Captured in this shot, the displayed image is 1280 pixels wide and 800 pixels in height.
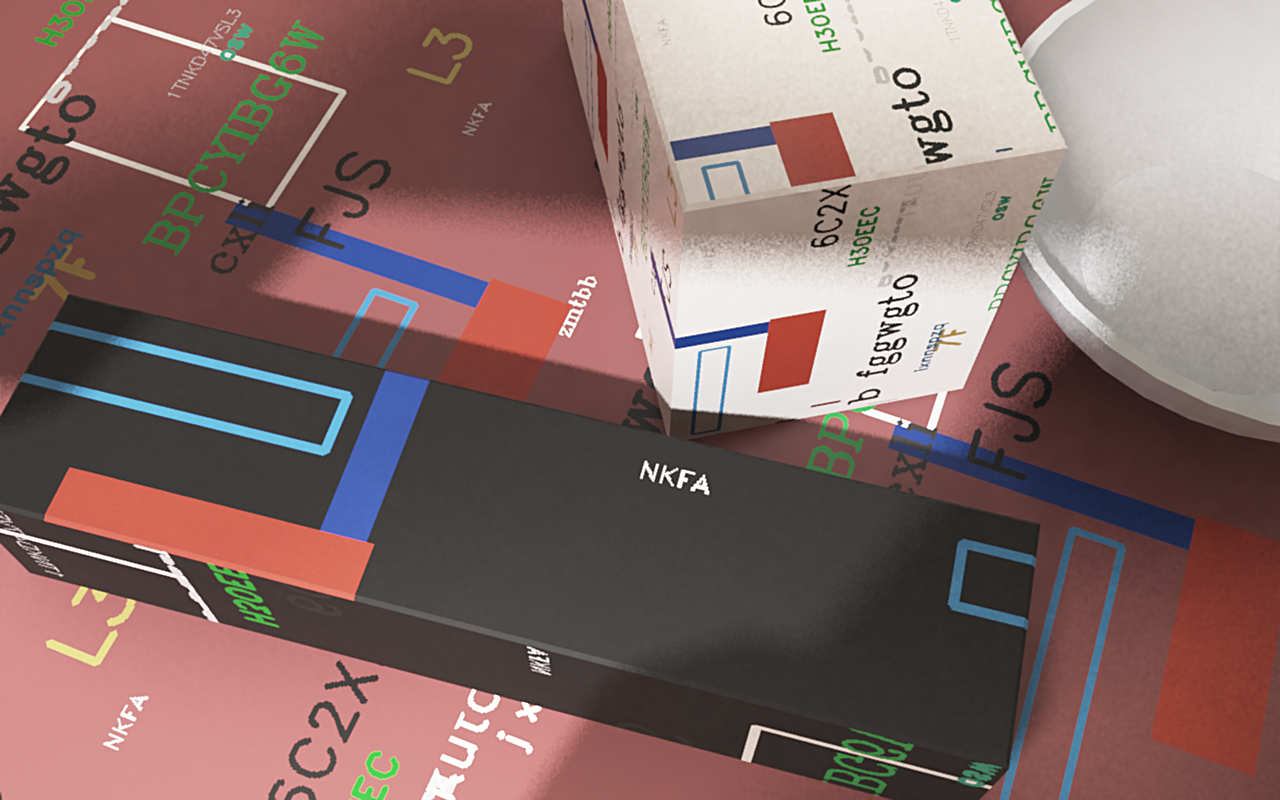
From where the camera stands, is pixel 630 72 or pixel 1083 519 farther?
pixel 1083 519

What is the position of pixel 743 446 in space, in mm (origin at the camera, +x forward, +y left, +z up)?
(288, -22, -10)

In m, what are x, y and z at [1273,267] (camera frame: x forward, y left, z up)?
(0.307, -0.142, 0.030)

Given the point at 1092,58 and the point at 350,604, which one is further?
the point at 1092,58

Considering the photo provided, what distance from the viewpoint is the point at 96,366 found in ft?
0.83

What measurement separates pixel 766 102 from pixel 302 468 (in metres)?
0.10

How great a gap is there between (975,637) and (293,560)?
0.383 feet

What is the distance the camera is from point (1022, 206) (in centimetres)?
23.7

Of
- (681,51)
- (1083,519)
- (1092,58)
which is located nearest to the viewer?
(681,51)

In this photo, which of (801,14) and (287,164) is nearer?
(801,14)

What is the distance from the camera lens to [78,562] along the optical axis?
256 mm

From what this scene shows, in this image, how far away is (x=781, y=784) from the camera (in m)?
0.25

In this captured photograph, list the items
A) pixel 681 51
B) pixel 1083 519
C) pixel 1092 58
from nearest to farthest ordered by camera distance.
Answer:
pixel 681 51 → pixel 1083 519 → pixel 1092 58

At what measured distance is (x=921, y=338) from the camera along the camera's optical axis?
0.889 feet

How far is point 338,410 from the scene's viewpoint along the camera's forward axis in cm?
24.9

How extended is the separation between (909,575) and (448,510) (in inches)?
3.18

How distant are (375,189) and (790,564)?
145 millimetres

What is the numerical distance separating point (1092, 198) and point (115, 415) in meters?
0.22

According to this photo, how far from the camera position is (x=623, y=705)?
24.4 centimetres

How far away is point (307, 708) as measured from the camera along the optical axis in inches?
10.21

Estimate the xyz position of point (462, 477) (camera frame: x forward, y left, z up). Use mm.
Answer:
(243, 32, -14)

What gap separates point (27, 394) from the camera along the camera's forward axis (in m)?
0.25

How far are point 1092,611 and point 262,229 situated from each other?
199 mm
